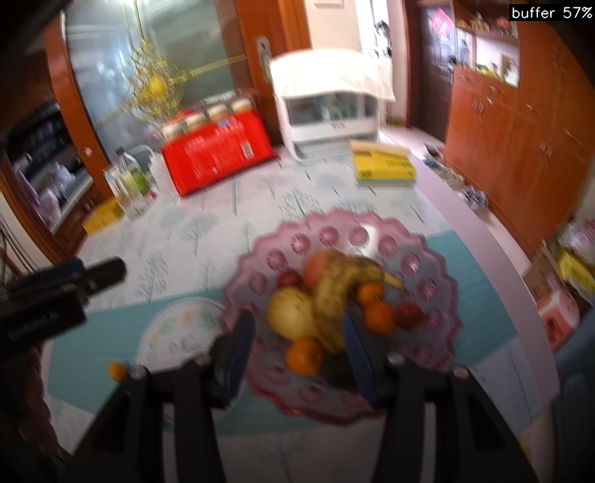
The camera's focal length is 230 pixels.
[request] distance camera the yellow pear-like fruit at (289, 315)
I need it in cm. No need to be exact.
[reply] 24
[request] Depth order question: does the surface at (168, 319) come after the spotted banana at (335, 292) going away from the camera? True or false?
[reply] True.
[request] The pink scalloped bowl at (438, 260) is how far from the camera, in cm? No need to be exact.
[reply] 25
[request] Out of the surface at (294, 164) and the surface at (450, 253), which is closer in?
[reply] surface at (450, 253)
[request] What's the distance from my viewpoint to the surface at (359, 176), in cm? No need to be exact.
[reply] 45
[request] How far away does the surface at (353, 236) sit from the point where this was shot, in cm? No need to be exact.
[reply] 33
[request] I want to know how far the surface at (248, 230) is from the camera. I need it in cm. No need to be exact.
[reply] 43
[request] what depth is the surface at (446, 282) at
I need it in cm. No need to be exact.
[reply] 23
